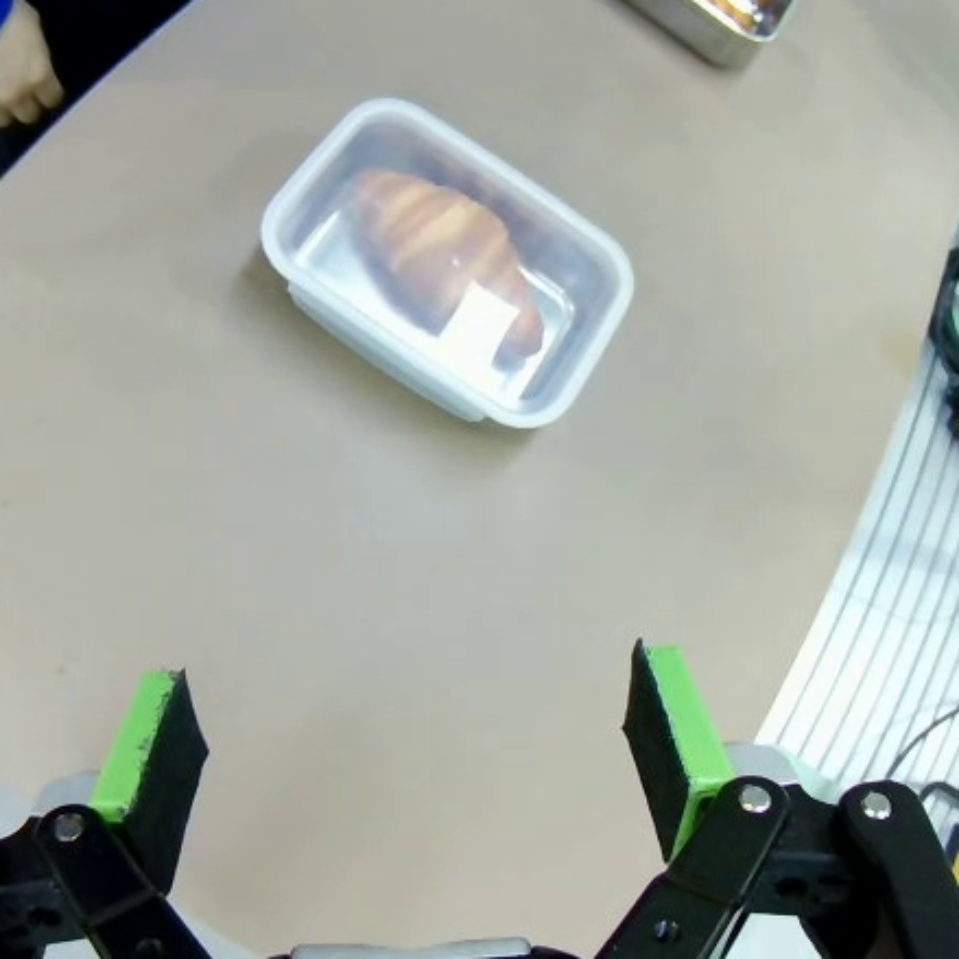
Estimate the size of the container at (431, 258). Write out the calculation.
True span ≈ 19.6 cm
Edges: (298, 169), (592, 365)
Apparent span = sqrt((592 - 298)^2 + (365 - 169)^2) = 353 px
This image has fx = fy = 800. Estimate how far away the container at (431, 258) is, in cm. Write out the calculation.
Depth = focal length * true span / apparent span = 800 * 19.6 / 353 = 44.4 cm
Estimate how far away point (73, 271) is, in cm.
44.0
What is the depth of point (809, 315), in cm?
52.8
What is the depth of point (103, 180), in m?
0.454
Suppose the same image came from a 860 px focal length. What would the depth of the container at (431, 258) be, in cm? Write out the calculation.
Depth = focal length * true span / apparent span = 860 * 19.6 / 353 = 47.8 cm
